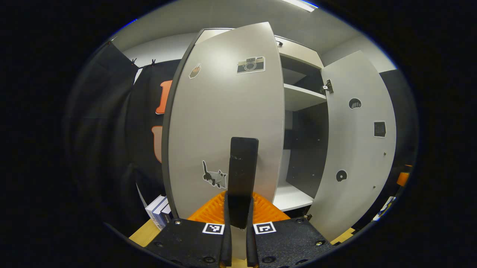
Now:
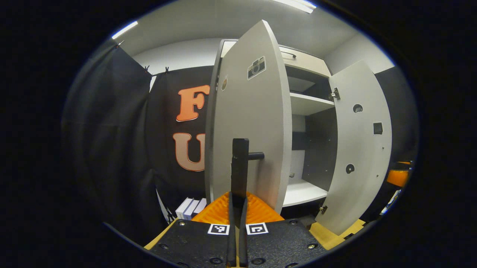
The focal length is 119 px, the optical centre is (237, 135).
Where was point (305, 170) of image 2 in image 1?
[290, 172]
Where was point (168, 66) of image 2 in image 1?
[155, 58]
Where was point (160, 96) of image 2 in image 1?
[143, 88]
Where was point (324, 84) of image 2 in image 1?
[315, 75]
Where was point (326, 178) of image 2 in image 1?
[313, 183]
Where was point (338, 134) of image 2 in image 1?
[329, 134]
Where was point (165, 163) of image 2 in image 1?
[144, 157]
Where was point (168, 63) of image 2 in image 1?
[156, 56]
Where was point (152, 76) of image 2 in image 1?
[139, 68]
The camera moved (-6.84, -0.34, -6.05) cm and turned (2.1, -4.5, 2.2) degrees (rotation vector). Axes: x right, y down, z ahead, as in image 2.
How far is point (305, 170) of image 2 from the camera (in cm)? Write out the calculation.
Match in image 1: (290, 172)
Lens distortion: too large to triangulate
Depth ≈ 61.2 cm
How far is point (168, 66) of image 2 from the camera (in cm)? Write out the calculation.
Match in image 1: (155, 58)
Lens distortion: too large to triangulate
Depth ≈ 79.0 cm
